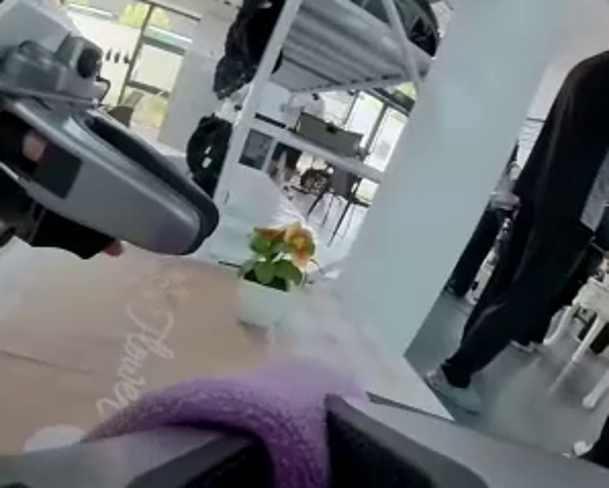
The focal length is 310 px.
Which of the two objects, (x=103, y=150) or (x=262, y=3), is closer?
(x=103, y=150)

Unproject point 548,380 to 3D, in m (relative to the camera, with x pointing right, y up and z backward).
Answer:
(1.664, -0.939, -1.673)

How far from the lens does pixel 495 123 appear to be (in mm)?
725

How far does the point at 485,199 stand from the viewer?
2.672ft

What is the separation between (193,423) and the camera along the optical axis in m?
0.083

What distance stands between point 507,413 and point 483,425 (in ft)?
0.829

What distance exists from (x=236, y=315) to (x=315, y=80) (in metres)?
1.784

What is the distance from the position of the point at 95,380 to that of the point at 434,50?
1.238m

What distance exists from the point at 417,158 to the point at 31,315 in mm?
866

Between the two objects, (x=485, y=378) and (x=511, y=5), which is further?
(x=485, y=378)

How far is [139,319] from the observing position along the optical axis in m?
0.337

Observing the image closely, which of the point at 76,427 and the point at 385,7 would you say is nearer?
the point at 76,427

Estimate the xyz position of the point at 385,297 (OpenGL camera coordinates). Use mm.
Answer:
(244, -161, -909)

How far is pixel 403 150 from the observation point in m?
0.864

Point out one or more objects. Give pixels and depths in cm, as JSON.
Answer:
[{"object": "cloth", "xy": [274, 444], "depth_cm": 7.9}]

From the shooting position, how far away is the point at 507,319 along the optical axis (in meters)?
1.036

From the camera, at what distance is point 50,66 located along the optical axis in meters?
0.121

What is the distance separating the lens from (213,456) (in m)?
0.067
